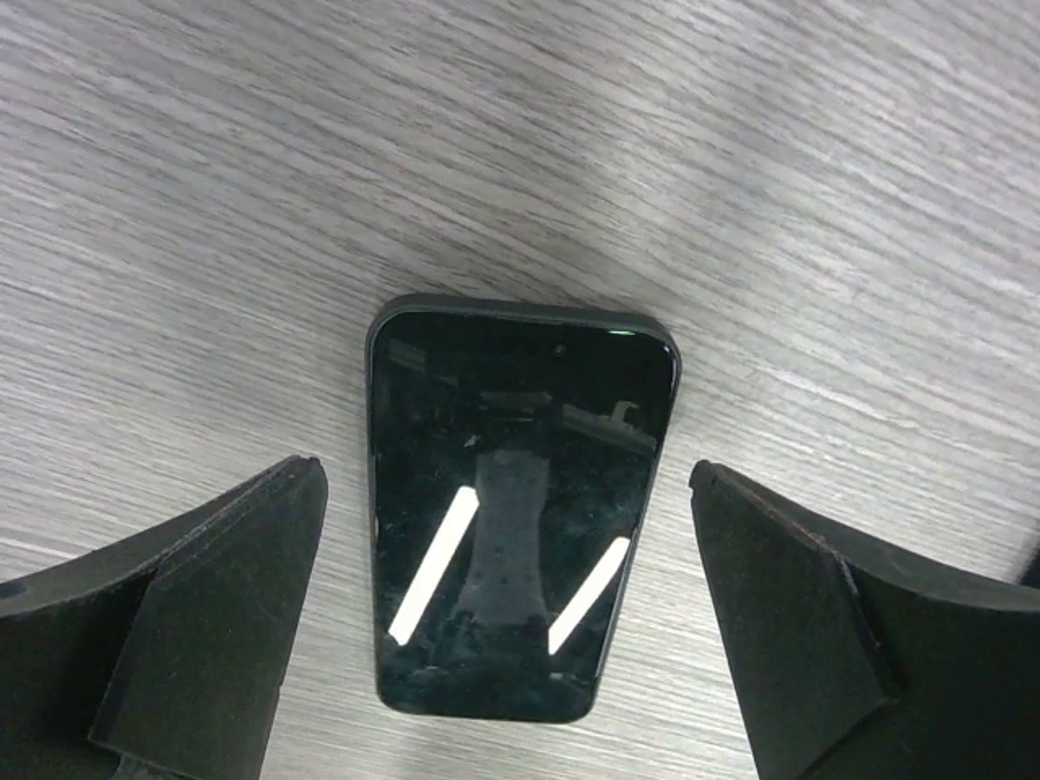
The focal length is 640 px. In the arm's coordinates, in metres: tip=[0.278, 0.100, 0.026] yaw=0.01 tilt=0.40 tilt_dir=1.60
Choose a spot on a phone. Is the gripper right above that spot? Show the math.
Phone: at (517, 415)
Spot straight below the gripper: (507, 456)
Offset right in the image ≈ 0.002 m
Offset up in the image ≈ 0.011 m
Image right, in the arm's axes = (cos(yaw), sin(yaw)) = (cos(0.01), sin(0.01)) = (1.000, 0.010)
Image up, in the arm's axes = (-sin(yaw), cos(yaw)) = (-0.010, 1.000)
Move = offset right × image right + offset up × image up = 0.002 × (1.000, 0.010) + 0.011 × (-0.010, 1.000) = (0.002, 0.011) m
New position = tip + move = (0.278, 0.100) + (0.002, 0.011) = (0.280, 0.111) m
Length of the move = √(0.002² + 0.011²) = 0.011 m
Lined up (within 0.02 m)? 0.011 < 0.02, so yes
